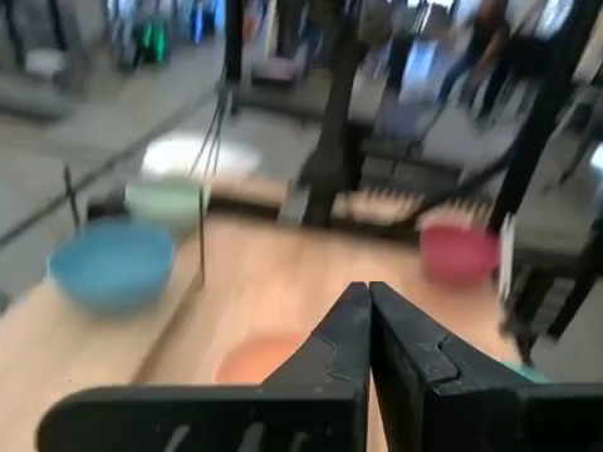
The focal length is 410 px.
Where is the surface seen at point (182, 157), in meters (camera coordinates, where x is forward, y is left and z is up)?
(1.468, 0.412, 0.240)

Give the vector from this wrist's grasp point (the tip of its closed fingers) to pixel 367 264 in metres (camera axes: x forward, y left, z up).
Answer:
(0.657, -0.107, -0.053)

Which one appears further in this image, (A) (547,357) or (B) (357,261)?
(A) (547,357)

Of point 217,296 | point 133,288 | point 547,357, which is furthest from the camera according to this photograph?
point 547,357

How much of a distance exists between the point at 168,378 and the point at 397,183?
731 mm

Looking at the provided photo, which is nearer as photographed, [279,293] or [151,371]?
[151,371]

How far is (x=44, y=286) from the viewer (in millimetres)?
597

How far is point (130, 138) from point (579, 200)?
10.616ft

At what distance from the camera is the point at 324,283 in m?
0.712

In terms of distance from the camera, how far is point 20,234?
6.683 feet

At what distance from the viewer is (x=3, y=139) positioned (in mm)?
2841

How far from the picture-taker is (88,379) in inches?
18.73

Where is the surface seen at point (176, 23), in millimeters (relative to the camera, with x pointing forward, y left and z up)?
(4312, 1278, 2094)

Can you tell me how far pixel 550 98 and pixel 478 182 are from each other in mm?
184

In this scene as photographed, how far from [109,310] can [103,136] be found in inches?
112.50

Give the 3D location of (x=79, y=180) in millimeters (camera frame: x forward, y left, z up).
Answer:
(2494, 1293, 269)

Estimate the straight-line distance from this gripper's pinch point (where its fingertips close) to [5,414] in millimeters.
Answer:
491

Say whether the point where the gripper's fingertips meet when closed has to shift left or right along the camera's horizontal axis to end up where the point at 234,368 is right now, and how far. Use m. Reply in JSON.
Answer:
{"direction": "left", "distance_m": 0.097}

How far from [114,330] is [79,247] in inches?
4.77

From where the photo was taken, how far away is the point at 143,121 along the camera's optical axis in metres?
3.292

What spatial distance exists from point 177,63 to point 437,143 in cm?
432.3

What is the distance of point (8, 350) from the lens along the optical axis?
50.2cm

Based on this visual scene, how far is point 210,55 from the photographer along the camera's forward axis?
202.44 inches

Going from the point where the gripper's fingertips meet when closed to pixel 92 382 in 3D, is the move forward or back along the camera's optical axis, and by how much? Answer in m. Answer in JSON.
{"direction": "forward", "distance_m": 0.367}

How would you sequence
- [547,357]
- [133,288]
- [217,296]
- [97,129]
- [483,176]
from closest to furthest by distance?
[133,288] < [217,296] < [483,176] < [547,357] < [97,129]

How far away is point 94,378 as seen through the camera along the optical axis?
0.478m

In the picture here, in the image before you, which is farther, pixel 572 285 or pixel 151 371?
pixel 572 285
